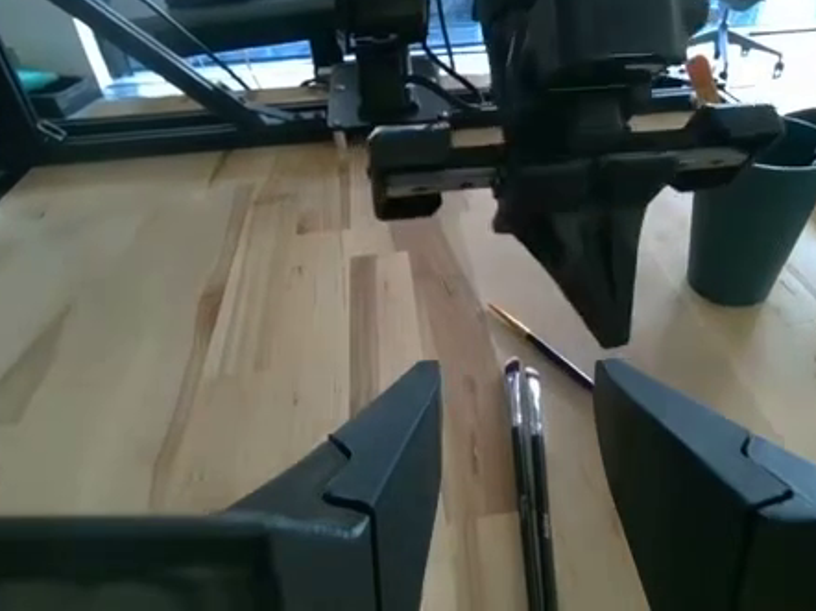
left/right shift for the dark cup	0.152 meters right.
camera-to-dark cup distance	0.348 meters.
